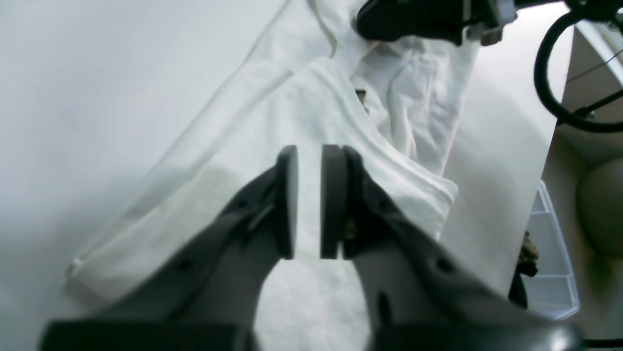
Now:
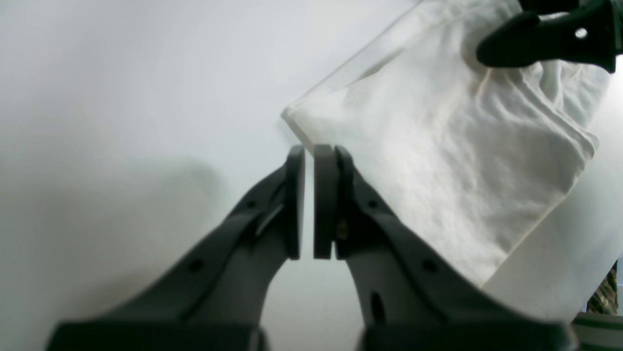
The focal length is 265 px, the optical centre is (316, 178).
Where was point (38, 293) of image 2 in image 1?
out of view
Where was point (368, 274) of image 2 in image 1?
on the gripper
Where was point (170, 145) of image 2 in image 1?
out of view
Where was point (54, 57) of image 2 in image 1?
out of view
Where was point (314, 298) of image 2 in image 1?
out of view
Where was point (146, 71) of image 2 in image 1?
out of view
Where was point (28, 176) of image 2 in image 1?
out of view
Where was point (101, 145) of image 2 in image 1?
out of view
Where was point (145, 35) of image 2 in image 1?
out of view
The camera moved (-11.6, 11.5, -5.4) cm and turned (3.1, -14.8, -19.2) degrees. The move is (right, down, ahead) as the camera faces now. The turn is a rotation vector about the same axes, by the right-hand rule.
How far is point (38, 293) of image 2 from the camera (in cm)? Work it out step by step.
Match in image 1: out of view, so can't triangulate
Estimated depth ≈ 17.2 cm
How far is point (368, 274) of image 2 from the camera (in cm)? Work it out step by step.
Match in image 1: it moves with the camera, so can't triangulate
Estimated depth ≈ 8.5 cm
